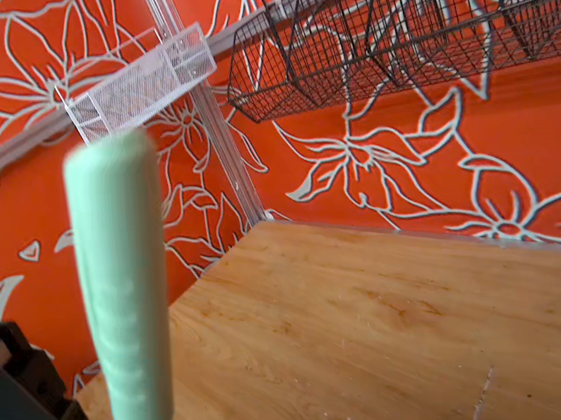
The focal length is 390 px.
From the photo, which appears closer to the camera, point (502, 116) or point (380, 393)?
point (380, 393)

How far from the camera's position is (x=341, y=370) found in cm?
52.7

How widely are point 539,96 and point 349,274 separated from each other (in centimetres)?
31.2

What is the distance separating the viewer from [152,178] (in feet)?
0.169

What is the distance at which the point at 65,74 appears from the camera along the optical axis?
26.30 inches

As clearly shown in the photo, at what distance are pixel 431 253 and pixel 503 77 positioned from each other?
0.236m

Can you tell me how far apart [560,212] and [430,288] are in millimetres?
170

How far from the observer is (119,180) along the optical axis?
4.8cm

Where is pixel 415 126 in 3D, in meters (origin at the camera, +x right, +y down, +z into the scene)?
(0.183, -0.112, 0.653)

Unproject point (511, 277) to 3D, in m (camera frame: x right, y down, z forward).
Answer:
(0.270, 0.081, 0.575)

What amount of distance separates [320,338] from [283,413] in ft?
0.404

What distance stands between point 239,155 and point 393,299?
18.90 inches

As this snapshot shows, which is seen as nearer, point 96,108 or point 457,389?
point 457,389

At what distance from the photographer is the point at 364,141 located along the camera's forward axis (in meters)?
0.717

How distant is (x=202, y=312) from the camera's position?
73.5 centimetres

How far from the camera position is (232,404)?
1.726 ft

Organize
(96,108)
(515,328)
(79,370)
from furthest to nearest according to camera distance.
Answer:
(79,370), (96,108), (515,328)

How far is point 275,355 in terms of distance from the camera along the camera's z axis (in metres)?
0.581

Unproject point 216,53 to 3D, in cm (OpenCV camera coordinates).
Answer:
(-13.1, -28.1, 75.3)

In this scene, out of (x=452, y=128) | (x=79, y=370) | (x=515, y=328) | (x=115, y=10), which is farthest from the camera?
(x=115, y=10)

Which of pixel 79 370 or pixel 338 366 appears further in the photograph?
pixel 79 370

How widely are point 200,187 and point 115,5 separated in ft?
1.304

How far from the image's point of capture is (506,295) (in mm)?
555
